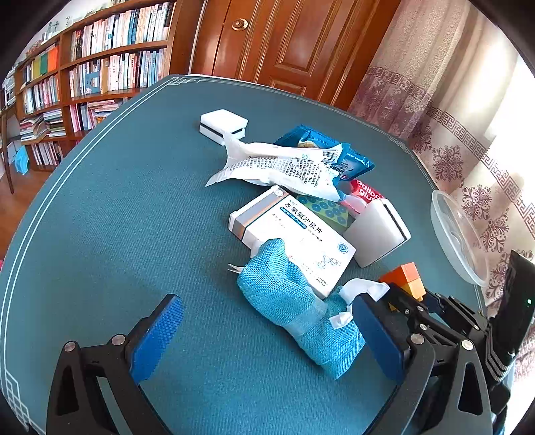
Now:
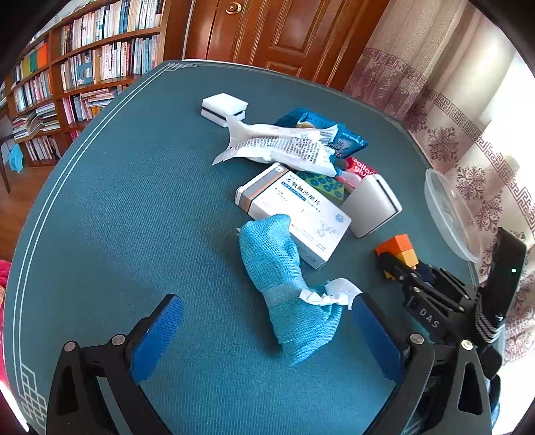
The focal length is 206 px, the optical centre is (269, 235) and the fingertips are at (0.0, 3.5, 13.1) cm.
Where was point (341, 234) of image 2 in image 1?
[344, 265]
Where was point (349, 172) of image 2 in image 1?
[353, 196]
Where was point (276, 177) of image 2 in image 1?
[275, 201]
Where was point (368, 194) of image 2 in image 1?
[375, 220]
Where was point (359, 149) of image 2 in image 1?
[364, 171]
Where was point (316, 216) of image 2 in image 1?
[317, 247]
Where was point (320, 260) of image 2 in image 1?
[320, 295]
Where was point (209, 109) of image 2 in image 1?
[207, 126]
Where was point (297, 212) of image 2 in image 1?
[296, 242]
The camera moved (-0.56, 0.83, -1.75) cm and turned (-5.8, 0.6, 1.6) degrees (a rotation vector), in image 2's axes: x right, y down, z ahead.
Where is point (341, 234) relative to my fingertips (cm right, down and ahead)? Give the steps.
In image 1: (344, 265)
Lens distortion: small
With the camera's turn undone = (344, 265) rotated by (5.8, -0.6, -1.6) degrees = (341, 242)
Disparity in y = 242 - 234 = 8 px, too small to triangulate
Estimated depth: about 18.9 cm
Right of the camera: about 6.9 cm
Down from the camera: about -0.1 cm
From the fingertips = (right, down, depth) - fingertips = (6.9, -0.1, 18.9) - (0.0, 3.5, 13.1) = (6.9, -3.6, 5.8) cm
Between the fingers? no
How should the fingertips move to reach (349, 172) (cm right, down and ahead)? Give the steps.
In image 1: (353, 196)
Lens distortion: small
With the camera's turn undone = (353, 196) rotated by (5.8, -0.6, -1.6) degrees = (351, 172)
Disparity in x = 351 - 349 = 2 px, too small to triangulate
Estimated depth: about 23.1 cm
Right of the camera: about 9.8 cm
Down from the camera: about -7.7 cm
From the fingertips = (right, down, depth) - fingertips = (9.8, -7.7, 23.1) - (0.0, 3.5, 13.1) = (9.8, -11.2, 10.0) cm
Between the fingers? no
